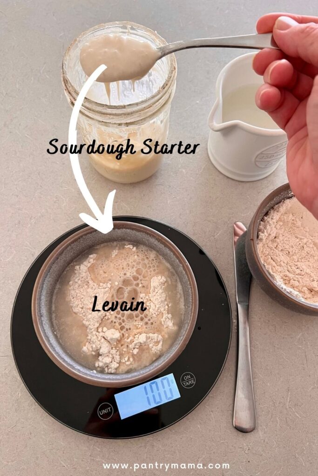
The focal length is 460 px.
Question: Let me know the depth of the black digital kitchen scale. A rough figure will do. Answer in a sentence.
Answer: In camera coordinates, the black digital kitchen scale has a depth of 39 cm.

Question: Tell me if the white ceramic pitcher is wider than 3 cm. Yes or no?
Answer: Yes

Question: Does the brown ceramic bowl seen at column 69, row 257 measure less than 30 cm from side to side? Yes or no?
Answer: Yes

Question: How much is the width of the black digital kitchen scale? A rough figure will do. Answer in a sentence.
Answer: Measured across, the black digital kitchen scale comes to 19 cm.

